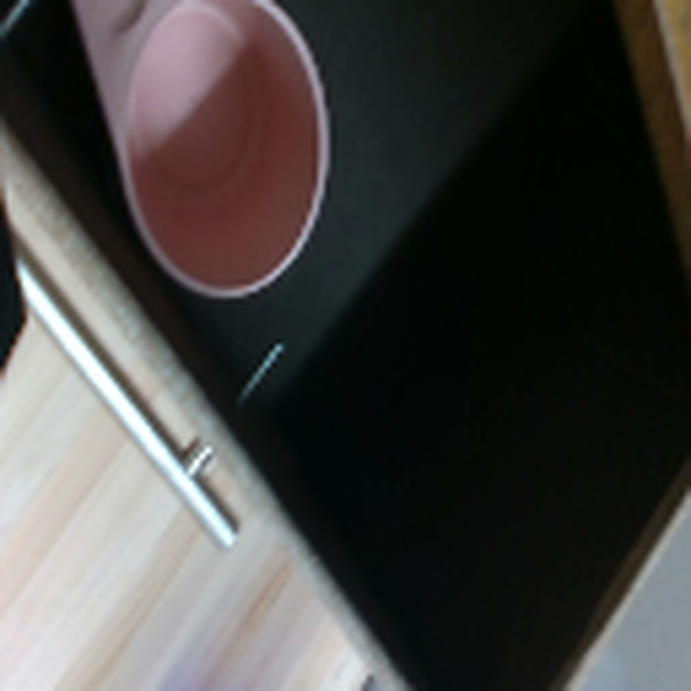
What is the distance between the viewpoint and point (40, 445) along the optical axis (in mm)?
272

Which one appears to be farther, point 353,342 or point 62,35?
point 353,342

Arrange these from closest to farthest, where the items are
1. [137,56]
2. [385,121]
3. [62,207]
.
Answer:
[62,207], [137,56], [385,121]

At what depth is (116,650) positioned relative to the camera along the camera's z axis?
0.303 metres

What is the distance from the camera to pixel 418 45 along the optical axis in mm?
348

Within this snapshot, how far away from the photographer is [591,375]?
1.046 feet

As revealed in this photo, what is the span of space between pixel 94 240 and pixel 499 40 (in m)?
0.265

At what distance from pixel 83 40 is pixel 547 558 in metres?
0.246

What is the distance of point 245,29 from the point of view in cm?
27.4

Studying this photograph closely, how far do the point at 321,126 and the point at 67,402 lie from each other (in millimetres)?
132

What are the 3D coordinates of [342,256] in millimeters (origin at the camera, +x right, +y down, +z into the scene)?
(-2, -34, 346)

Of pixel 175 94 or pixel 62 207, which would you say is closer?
pixel 62 207

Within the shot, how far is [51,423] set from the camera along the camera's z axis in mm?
271

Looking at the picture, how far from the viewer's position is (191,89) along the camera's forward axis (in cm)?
27.5

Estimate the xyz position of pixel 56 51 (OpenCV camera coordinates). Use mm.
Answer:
(-110, -84, 257)

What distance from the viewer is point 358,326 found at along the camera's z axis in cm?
35.3

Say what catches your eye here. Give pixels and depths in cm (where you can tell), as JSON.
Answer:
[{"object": "open top drawer", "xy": [461, 380]}, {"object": "pale pink mug", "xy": [224, 143], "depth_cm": 28.3}]

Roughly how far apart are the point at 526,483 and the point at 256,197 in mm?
155
